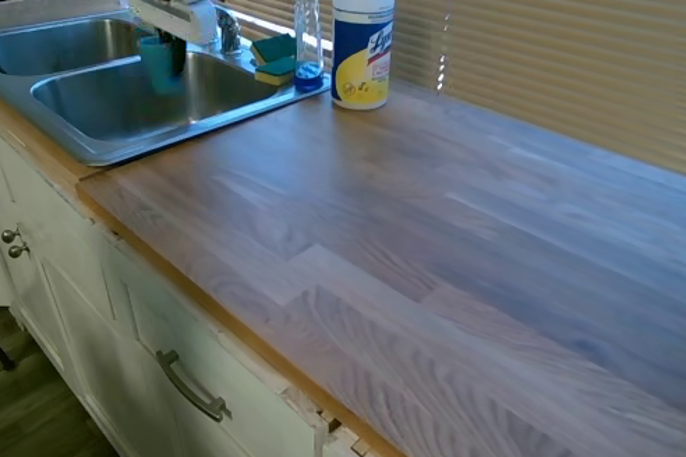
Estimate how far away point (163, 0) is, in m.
0.945
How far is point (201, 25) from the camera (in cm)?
90.7
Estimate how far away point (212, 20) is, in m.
0.920
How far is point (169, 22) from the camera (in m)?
0.960
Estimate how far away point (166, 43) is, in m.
1.006
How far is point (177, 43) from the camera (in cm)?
98.9
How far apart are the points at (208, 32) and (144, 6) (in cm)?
15.4
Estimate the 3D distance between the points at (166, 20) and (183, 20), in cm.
4.7
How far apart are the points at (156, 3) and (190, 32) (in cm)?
8.7
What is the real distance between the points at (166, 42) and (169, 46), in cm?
0.9
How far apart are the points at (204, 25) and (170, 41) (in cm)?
11.4
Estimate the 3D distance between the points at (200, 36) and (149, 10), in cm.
13.0
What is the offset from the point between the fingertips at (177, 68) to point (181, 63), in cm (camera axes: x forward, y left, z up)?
-1.2, -1.1, 0.8
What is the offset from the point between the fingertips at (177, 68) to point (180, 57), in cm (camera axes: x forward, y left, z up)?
-2.5, -1.2, 1.5
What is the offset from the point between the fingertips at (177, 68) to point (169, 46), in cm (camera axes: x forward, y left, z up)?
-3.7, 0.6, 3.3
